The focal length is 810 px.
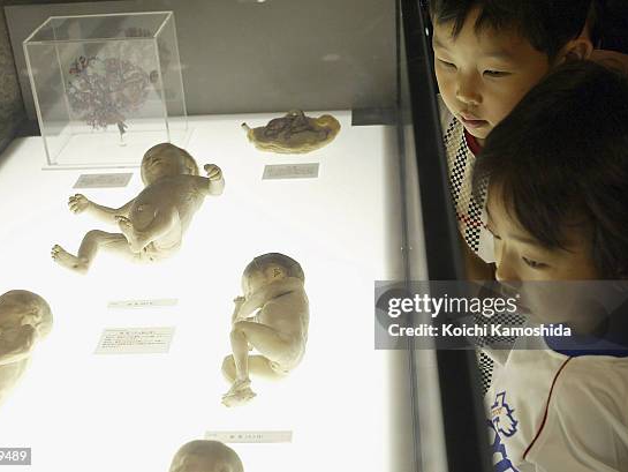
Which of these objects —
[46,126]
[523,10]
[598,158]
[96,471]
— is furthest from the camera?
[46,126]

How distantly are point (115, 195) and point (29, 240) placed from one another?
211mm

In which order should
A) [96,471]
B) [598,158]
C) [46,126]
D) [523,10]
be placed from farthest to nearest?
[46,126]
[96,471]
[523,10]
[598,158]

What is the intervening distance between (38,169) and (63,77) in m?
0.24

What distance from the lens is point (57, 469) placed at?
1.19m

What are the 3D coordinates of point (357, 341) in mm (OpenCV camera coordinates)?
(76, 182, 1396)

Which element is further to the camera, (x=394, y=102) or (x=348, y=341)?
(x=394, y=102)

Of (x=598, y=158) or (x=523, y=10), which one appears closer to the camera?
(x=598, y=158)

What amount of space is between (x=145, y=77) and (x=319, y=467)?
46.2 inches

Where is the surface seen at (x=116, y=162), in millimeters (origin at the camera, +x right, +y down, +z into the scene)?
(-481, -180, 1967)

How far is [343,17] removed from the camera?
203 cm

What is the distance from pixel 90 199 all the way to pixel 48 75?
0.40 m

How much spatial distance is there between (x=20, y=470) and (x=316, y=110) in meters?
1.25

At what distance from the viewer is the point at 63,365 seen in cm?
139

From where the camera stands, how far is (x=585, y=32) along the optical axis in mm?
798

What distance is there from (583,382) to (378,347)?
2.27 ft

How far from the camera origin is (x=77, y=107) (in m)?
2.04

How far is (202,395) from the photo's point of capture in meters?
1.30

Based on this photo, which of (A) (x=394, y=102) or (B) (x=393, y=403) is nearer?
(B) (x=393, y=403)

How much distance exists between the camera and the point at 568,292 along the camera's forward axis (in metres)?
0.70

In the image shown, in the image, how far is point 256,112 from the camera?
7.09ft

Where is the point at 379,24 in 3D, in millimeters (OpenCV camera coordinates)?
(165, -530, 2024)

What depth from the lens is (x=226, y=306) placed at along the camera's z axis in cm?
150
